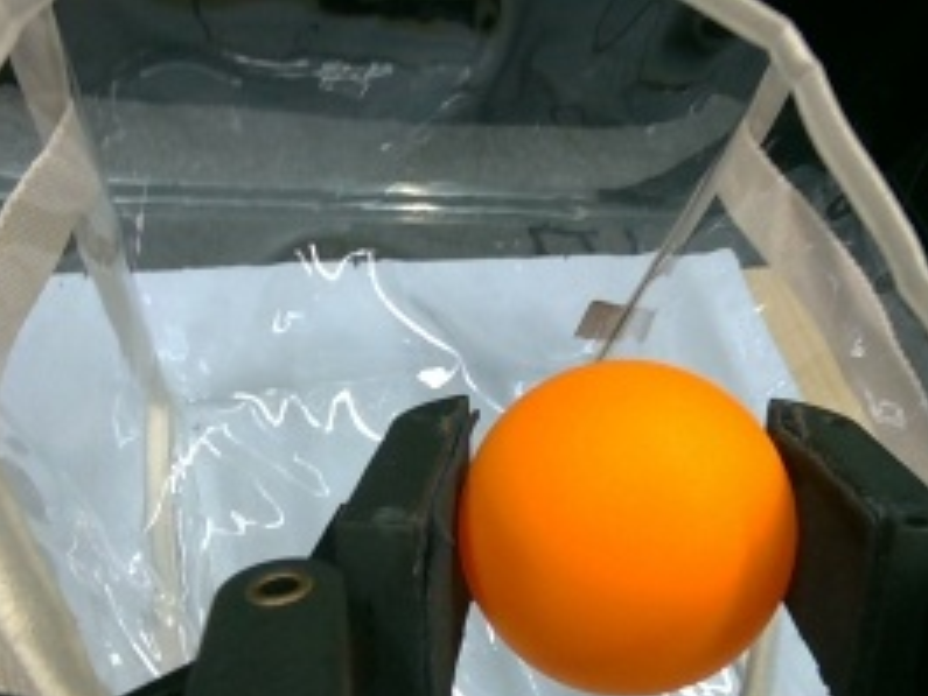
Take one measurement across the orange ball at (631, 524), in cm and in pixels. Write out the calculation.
Actual span: about 4.0 cm
Endpoints: (510, 646), (745, 411)
Span in pixels = sqrt((745 - 510)^2 + (646 - 411)^2) = 332 px
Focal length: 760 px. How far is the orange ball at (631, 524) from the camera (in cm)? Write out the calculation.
Distance from the camera = focal length * actual span / span in pixels = 760 * 4.0 / 332 = 9.2 cm
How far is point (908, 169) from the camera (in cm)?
134.4
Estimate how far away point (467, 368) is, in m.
0.380
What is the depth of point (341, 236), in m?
0.338
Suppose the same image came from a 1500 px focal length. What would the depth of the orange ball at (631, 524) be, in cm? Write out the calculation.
Distance from the camera = focal length * actual span / span in pixels = 1500 * 4.0 / 332 = 18.1 cm
